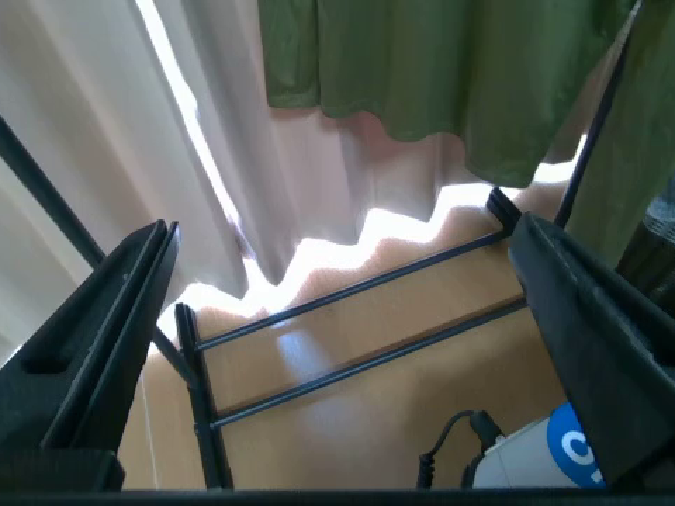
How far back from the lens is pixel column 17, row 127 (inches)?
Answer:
Around 22.1 in
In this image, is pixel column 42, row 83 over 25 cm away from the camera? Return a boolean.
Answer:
True
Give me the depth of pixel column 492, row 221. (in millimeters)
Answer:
Around 1033 mm
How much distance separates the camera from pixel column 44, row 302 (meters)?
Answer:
Around 0.823 m
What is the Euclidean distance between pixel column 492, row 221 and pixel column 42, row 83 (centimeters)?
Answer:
Around 86.7 cm
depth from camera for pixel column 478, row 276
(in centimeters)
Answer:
Around 95.9 cm
